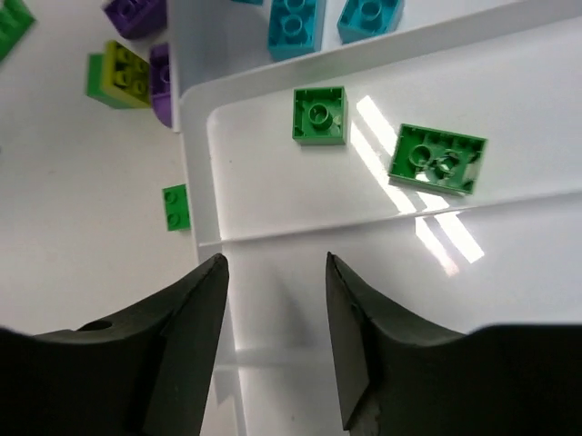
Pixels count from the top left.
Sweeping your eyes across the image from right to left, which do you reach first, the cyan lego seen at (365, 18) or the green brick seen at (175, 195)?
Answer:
the cyan lego
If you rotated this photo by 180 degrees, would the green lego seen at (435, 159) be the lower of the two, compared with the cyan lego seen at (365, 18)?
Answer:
no
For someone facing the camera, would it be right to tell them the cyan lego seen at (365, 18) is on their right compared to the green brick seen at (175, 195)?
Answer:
no
